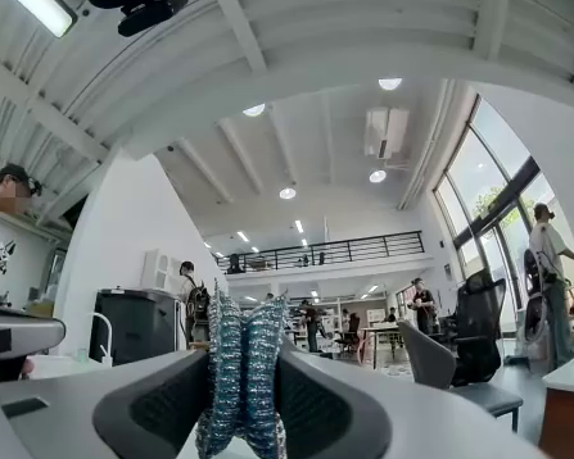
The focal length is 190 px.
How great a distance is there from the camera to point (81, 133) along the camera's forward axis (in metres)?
1.245

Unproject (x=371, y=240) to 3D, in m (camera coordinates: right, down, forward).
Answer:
(2.492, 0.277, 5.684)

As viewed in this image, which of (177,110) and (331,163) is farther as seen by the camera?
(331,163)

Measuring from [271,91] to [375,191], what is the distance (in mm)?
5634

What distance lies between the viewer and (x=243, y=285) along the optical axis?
565.9 cm

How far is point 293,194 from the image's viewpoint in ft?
18.328

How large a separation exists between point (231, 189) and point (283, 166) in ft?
6.397

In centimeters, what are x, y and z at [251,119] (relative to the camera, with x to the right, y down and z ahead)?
(-82.6, -285.7, 473.8)

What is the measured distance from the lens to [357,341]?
418.9cm

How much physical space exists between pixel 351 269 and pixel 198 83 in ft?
17.393

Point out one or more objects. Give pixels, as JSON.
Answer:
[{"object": "scrubber", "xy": [243, 381]}]

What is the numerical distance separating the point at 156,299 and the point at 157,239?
186.7 centimetres

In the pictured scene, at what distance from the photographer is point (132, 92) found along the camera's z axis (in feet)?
3.916

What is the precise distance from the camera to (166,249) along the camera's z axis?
268.5cm

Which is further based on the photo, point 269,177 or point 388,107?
point 269,177

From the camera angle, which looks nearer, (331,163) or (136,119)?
(136,119)

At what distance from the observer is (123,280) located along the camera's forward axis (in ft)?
5.835

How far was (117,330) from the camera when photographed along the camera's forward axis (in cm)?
87.1
